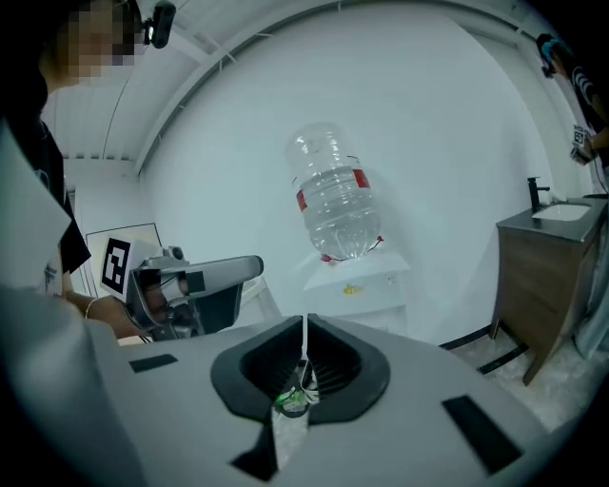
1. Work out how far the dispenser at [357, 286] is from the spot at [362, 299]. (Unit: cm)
4.2cm
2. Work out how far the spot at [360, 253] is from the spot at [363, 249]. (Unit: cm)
1.5cm
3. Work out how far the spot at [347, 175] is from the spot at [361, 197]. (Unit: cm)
7.4cm
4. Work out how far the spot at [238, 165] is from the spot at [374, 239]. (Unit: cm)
86.4cm
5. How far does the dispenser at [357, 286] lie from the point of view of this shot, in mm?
Somewhere near 369mm.
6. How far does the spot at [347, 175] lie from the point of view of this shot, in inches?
Close to 15.0in.
